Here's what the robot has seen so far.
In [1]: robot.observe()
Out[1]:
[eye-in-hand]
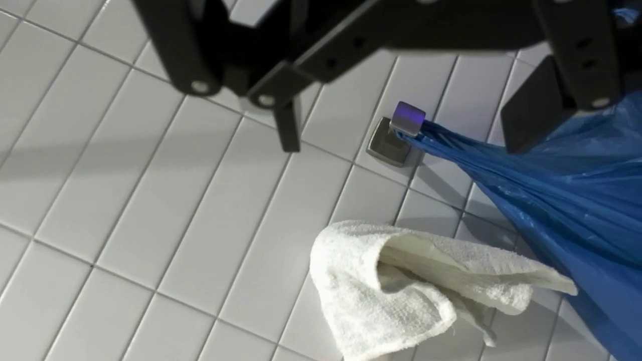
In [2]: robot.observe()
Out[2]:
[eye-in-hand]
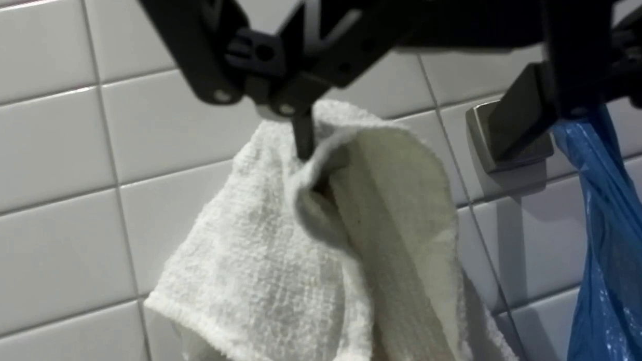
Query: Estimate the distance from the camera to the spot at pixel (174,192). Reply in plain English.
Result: The camera sees the spot at pixel (174,192) at a depth of 7 inches.
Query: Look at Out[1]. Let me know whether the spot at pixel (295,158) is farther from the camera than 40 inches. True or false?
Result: false
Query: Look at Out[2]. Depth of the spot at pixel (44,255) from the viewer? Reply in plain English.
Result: Measured from the camera, the spot at pixel (44,255) is 6 inches away.
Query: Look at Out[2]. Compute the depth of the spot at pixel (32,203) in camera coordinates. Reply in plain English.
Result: The spot at pixel (32,203) sits 6 inches from the camera.
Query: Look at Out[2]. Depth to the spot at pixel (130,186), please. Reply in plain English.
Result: The spot at pixel (130,186) is at a depth of 7 inches.
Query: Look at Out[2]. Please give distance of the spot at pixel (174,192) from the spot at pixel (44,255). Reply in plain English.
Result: The spot at pixel (44,255) lies at a distance from the spot at pixel (174,192) of about 2 inches.
